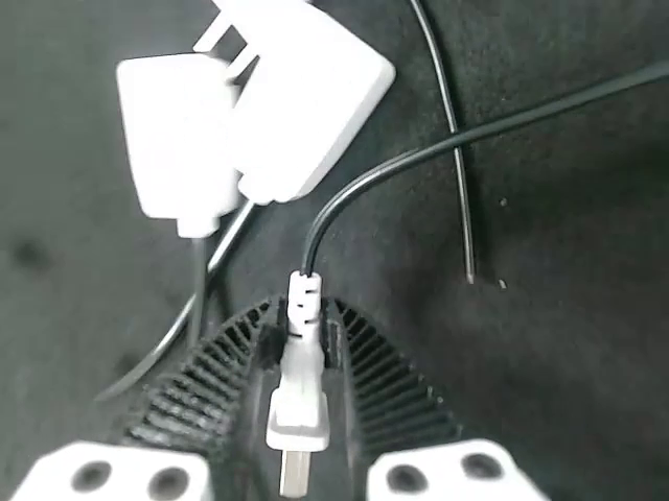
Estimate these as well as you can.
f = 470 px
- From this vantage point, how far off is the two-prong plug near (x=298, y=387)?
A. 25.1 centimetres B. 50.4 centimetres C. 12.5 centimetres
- C
